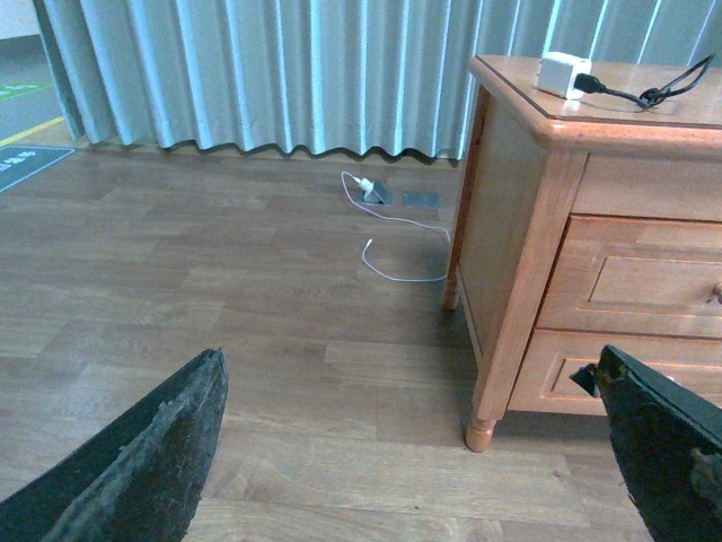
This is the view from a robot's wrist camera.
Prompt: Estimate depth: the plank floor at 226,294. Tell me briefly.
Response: From where the picture was taken, the plank floor at 226,294 is about 102.5 cm away.

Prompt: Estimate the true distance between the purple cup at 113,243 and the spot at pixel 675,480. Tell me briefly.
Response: I'd need a view that shows the purple cup, and this one doesn't.

